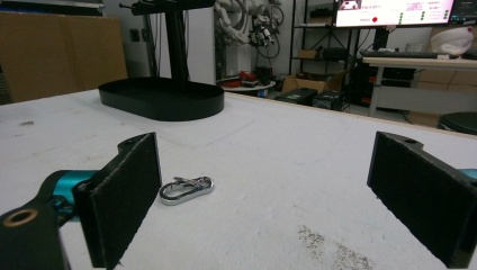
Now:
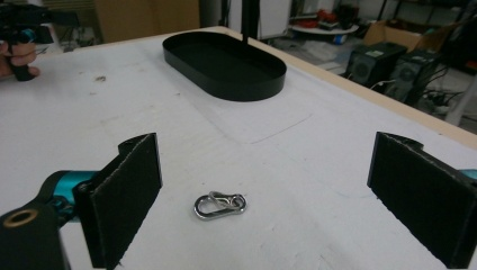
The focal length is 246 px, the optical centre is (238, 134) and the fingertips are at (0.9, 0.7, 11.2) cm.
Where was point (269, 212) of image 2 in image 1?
[236, 186]
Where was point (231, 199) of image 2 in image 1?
[197, 182]
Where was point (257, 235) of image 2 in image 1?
[230, 205]
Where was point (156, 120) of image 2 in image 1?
[102, 144]
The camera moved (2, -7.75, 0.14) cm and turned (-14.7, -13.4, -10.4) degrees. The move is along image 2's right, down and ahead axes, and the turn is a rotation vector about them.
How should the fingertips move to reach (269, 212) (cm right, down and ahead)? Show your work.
Same point in image 1: (236, 186)
Lens distortion: small
Corrected for the turn = (236, 186) rotated by (14.7, 13.4, 10.4) degrees = (290, 127)
Disparity in y = 127 - 212 = -85 px
Pixels from centre = 127 - 134 = -7 px
Depth = (focal length · move down - pixels from centre · move ahead) / disparity = (246 · (-7.75) - (-7) · 0.14) / (-85) = (-1906.5 - (-0.98)) / (-85) = -1905.52 / (-85) = 22.4 cm
Right of the camera = (x - centre x) · depth / focal length = (269 - 238) · 22.4 / 246 = 2.8 cm
Down from the camera = (y - centre y) · depth / focal length = (212 - 134) · 22.4 / 246 = 7.1 cm
From the fingertips = (right, down, depth) - fingertips = (2.8, 7.1, 22.4) - (0.9, 0.7, 11.2) = (1.9, 6.4, 11.2) cm
If I closed now, would that point be between the fingertips? no
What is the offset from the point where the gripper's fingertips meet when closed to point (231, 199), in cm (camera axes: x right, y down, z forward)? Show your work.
Same point in image 1: (197, 182)
Lens distortion: small
Corrected for the turn = (197, 182) rotated by (14.7, 13.4, 10.4) degrees = (253, 115)
Disparity in y = 115 - 199 = -84 px
Pixels from centre = 115 - 134 = -19 px
Depth = (focal length · move down - pixels from centre · move ahead) / disparity = (246 · (-7.75) - (-19) · 0.14) / (-84) = (-1906.5 - (-2.66)) / (-84) = -1903.84 / (-84) = 22.7 cm
Right of the camera = (x - centre x) · depth / focal length = (231 - 238) · 22.7 / 246 = -0.6 cm
Down from the camera = (y - centre y) · depth / focal length = (199 - 134) · 22.7 / 246 = 6.0 cm
From the fingertips = (right, down, depth) - fingertips = (-0.6, 6.0, 22.7) - (0.9, 0.7, 11.2) = (-1.5, 5.3, 11.5) cm
If I closed now, would that point be between the fingertips? no
